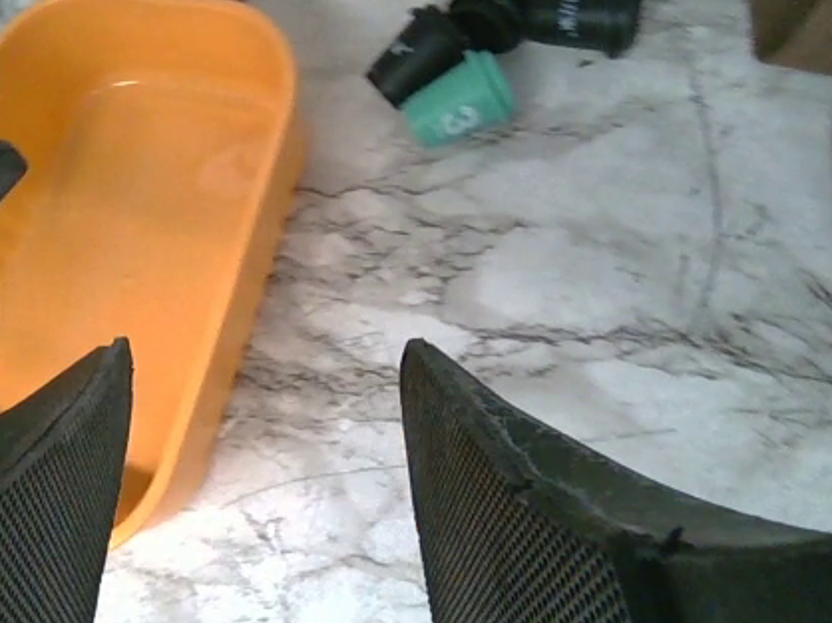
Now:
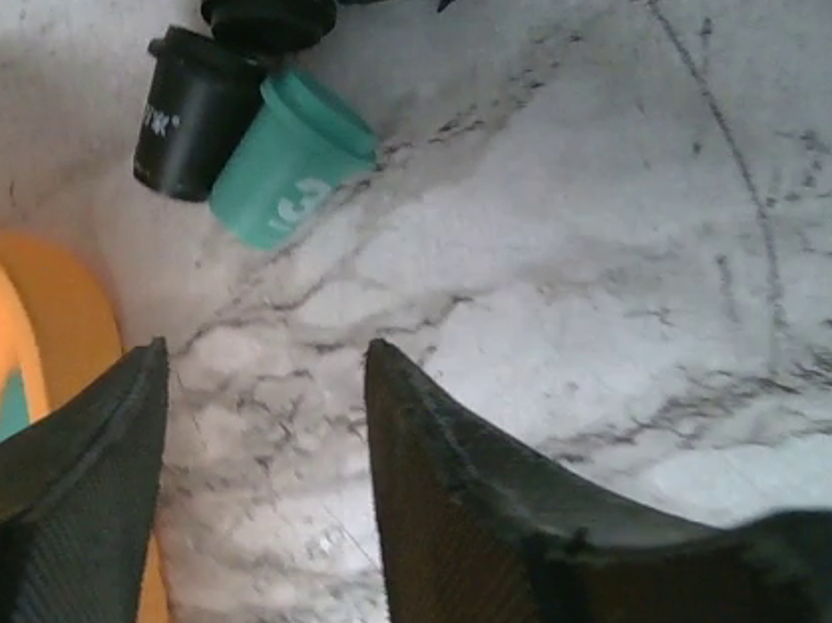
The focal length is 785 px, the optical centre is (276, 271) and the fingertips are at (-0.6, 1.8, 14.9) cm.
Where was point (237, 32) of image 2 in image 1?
[466, 20]
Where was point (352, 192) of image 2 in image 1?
[482, 143]
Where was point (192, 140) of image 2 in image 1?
[416, 64]
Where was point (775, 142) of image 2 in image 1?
[740, 204]
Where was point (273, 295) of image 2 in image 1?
[407, 183]
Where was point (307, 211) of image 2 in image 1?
[458, 131]
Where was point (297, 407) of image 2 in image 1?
[391, 252]
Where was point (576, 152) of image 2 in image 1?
[624, 168]
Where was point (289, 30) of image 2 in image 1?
[493, 32]
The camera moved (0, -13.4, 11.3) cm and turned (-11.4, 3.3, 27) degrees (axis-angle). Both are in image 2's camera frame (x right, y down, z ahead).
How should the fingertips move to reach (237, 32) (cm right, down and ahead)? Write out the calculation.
Same point in image 1: (466, 20)
Lens distortion: small
Corrected for the turn = (466, 20) rotated by (11.4, -3.3, -27) degrees = (252, -214)
Parallax in y = -214 - 32 = -246 px
Pixels from centre = -214 - 271 = -485 px
Depth = (focal length * move down - pixels from centre * move ahead) / parallax = (785 * (-13.4) - (-485) * 11.3) / (-246) = (-10519 - (-5480.5)) / (-246) = -5038.5 / (-246) = 20.5 cm
Right of the camera = (x - centre x) * depth / focal length = (237 - 276) * 20.5 / 785 = -1.0 cm
Down from the camera = (y - centre y) * depth / focal length = (32 - 271) * 20.5 / 785 = -6.2 cm
From the fingertips = (right, down, depth) - fingertips = (-1.0, -6.2, 20.5) - (-0.6, 1.8, 14.9) = (-0.4, -8.0, 5.6) cm
Between the fingers? no
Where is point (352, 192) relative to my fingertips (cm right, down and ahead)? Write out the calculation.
Same point in image 1: (482, 143)
Lens distortion: small
Corrected for the turn = (482, 143) rotated by (11.4, -3.3, -27) degrees = (326, -92)
Parallax in y = -92 - 192 = -284 px
Pixels from centre = -92 - 271 = -363 px
Depth = (focal length * move down - pixels from centre * move ahead) / parallax = (785 * (-13.4) - (-363) * 11.3) / (-284) = (-10519 - (-4101.9)) / (-284) = -6417.1 / (-284) = 22.6 cm
Right of the camera = (x - centre x) * depth / focal length = (352 - 276) * 22.6 / 785 = 2.2 cm
Down from the camera = (y - centre y) * depth / focal length = (192 - 271) * 22.6 / 785 = -2.3 cm
From the fingertips = (right, down, depth) - fingertips = (2.2, -2.3, 22.6) - (-0.6, 1.8, 14.9) = (2.8, -4.1, 7.7) cm
Between the fingers? no
